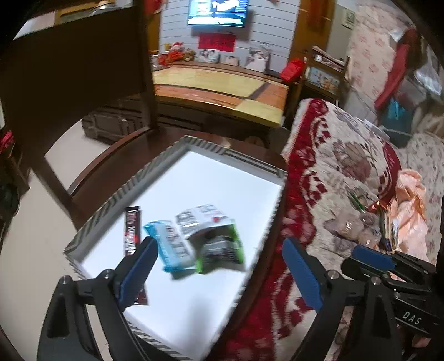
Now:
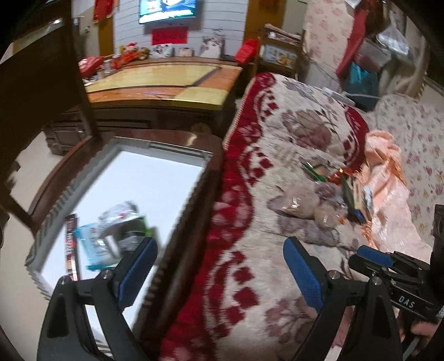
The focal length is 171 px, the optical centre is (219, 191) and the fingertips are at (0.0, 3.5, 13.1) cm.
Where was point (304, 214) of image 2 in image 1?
[352, 237]
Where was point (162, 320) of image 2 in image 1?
[239, 321]
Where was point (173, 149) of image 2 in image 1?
[248, 161]
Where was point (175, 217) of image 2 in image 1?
[264, 227]
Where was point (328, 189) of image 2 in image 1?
[370, 218]
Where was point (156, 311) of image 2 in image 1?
[237, 313]
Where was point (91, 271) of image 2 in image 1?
[166, 272]
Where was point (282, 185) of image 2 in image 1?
[334, 210]
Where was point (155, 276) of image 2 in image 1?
[247, 280]
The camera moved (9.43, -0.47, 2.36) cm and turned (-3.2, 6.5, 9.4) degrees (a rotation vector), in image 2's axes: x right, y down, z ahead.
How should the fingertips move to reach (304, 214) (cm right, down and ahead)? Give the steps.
Same point in image 1: (352, 237)
Lens distortion: too large to triangulate
Depth by eye ≈ 24.6 cm
Right of the camera ≈ 13.4 cm
Down from the camera ≈ 3.7 cm
From the fingertips = (right, down, depth) - fingertips = (13.4, 3.7, 24.6) - (0.0, 3.5, 13.1) = (13.4, 0.2, 11.5) cm
Between the fingers? no
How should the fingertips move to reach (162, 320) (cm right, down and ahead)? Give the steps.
Same point in image 1: (239, 321)
Lens distortion: too large to triangulate
Depth by eye ≈ 14.9 cm
Right of the camera ≈ -6.6 cm
Down from the camera ≈ 15.1 cm
From the fingertips = (right, down, depth) - fingertips = (-6.6, 15.1, 14.9) - (0.0, 3.5, 13.1) = (-6.6, 11.6, 1.8) cm
Between the fingers? no
